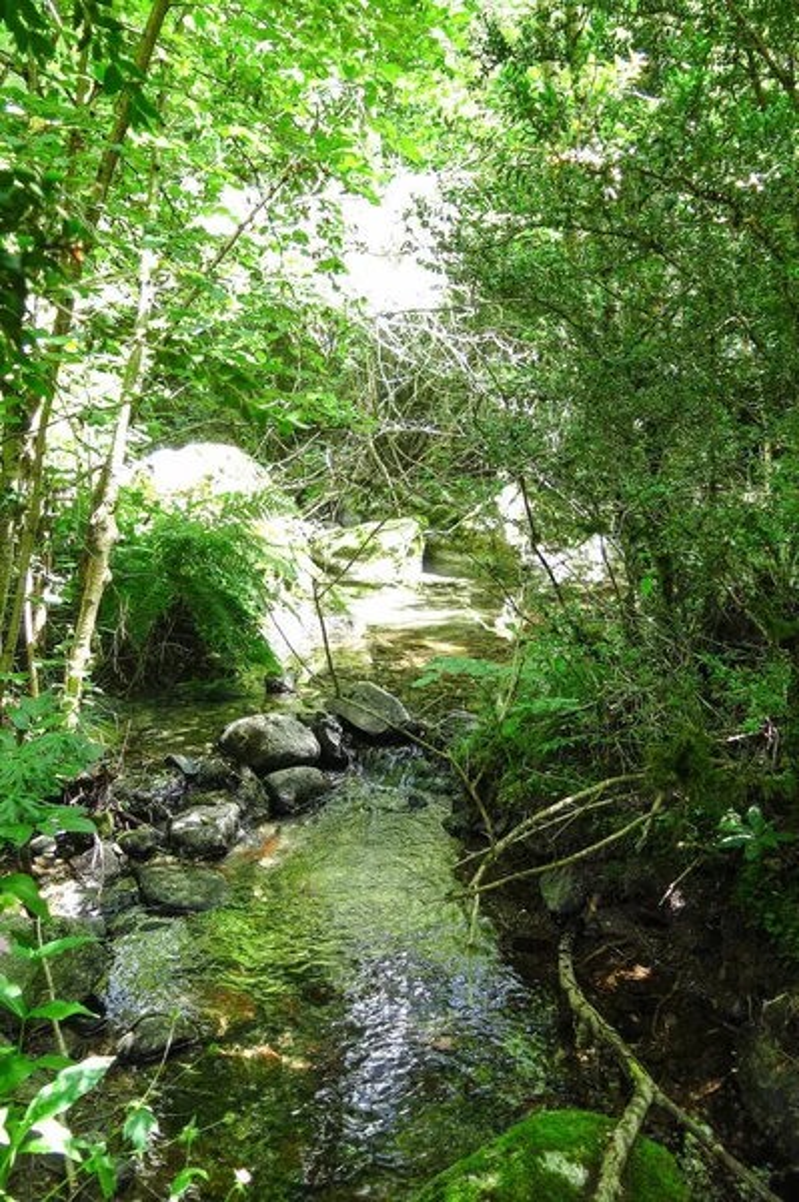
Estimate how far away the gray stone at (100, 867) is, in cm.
469.5
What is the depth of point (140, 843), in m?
5.00
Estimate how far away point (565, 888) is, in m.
4.22
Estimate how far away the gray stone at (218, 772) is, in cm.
598.0
